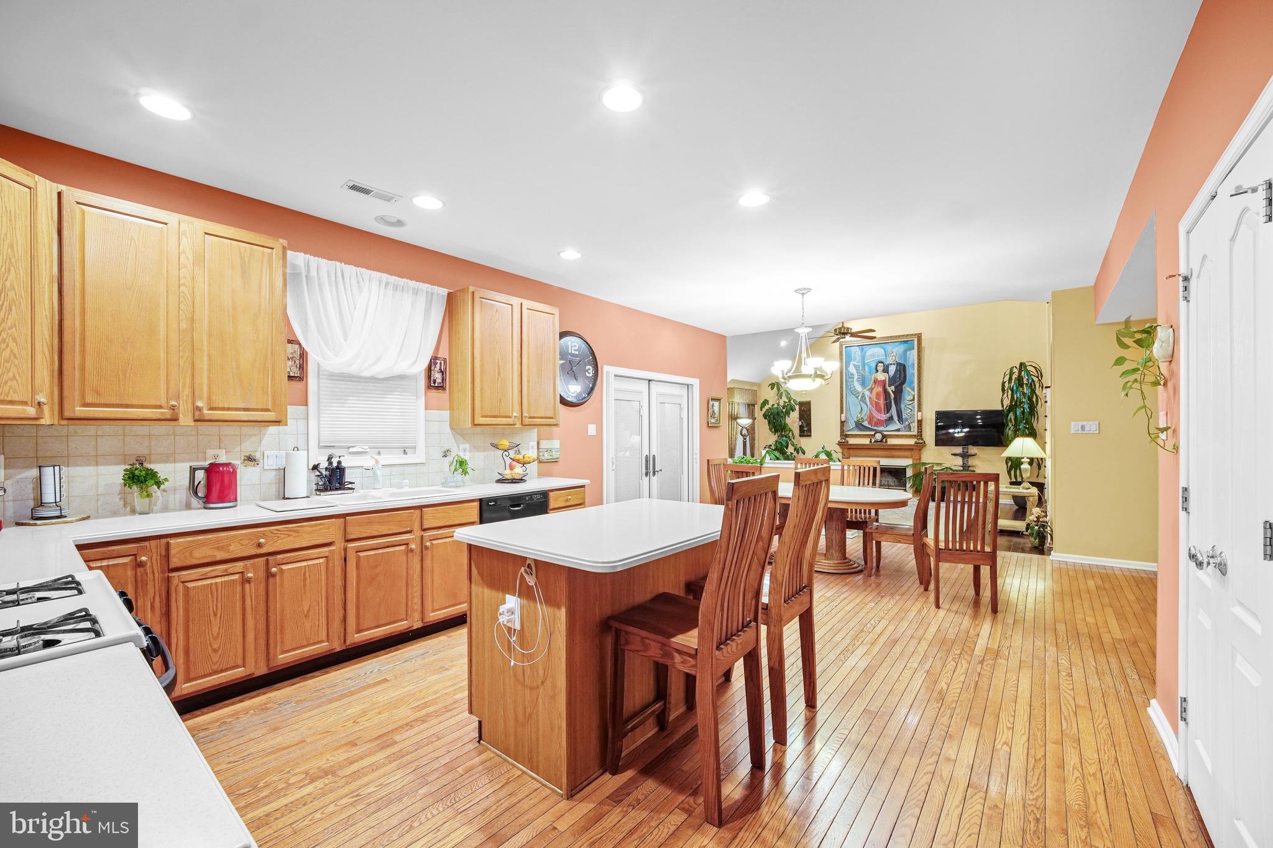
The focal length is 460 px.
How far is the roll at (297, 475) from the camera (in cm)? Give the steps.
Edges: (295, 447), (295, 498)
Actual span ≈ 31.9 cm
Span in the image = 498 − 447 = 51 px
Distance from the camera = focal length × actual span ÷ span in the image = 460 × 31.9 ÷ 51 = 287.7 cm
